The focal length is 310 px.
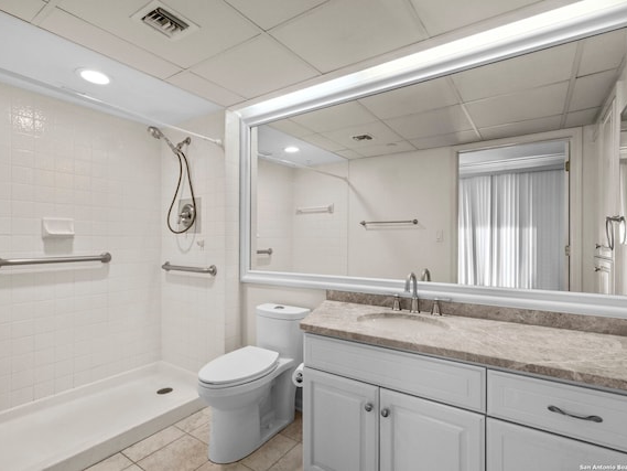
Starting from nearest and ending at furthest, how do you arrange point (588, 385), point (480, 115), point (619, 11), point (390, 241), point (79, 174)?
point (588, 385)
point (619, 11)
point (480, 115)
point (390, 241)
point (79, 174)

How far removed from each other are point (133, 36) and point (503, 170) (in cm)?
194

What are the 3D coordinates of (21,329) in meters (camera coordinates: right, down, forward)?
(-1.91, 0.61, 2.11)

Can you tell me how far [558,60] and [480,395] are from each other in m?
1.48

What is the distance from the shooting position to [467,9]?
129 cm

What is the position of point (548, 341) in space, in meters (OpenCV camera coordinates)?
(0.90, 0.40, 1.17)

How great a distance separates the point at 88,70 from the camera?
1.89 metres

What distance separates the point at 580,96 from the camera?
1.39 m

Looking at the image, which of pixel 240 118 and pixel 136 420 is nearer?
pixel 136 420

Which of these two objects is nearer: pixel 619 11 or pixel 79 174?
pixel 619 11

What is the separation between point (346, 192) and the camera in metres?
2.14

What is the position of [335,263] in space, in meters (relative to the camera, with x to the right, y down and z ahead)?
(0.15, 0.18, 2.11)

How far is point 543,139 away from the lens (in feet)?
4.77

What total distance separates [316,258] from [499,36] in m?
1.59

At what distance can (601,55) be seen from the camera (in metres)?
1.31

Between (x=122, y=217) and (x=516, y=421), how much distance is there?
2.87 m

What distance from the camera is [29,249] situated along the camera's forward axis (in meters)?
2.15

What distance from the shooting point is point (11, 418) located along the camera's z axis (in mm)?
2030

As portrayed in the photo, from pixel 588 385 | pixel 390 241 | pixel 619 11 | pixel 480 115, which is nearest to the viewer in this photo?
pixel 588 385

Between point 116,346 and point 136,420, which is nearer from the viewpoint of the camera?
point 136,420

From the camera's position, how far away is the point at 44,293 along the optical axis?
2.22 meters

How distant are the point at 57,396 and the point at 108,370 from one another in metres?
0.34

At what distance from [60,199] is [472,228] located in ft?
8.98
